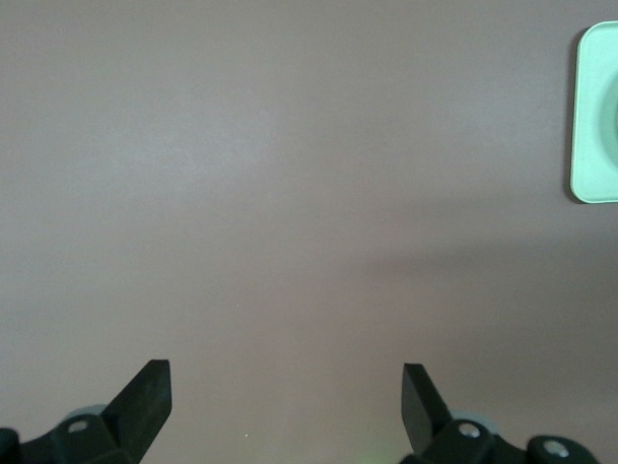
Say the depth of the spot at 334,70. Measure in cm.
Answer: 60.5
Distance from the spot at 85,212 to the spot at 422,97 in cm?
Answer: 57.3
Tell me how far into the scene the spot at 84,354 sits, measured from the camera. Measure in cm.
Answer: 68.5
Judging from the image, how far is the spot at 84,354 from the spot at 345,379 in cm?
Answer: 45.9
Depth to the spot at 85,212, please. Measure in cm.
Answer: 64.8
